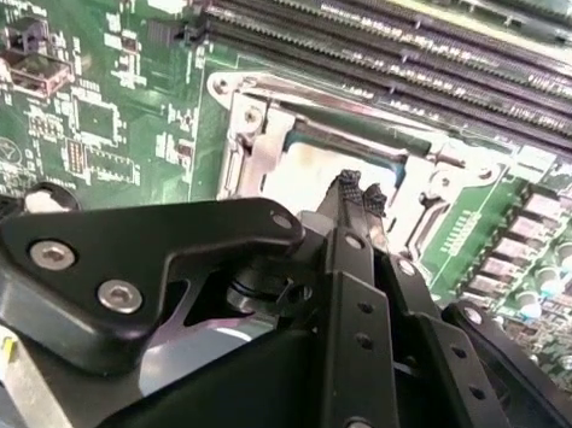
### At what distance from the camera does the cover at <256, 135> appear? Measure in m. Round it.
approx. 0.17 m

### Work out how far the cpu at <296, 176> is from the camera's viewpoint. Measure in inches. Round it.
approx. 7 in

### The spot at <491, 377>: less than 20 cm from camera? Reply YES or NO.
YES

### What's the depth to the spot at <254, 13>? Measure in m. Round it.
approx. 0.14 m

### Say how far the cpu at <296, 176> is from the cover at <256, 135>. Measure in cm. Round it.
approx. 2 cm

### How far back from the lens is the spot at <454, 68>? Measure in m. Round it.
approx. 0.14 m

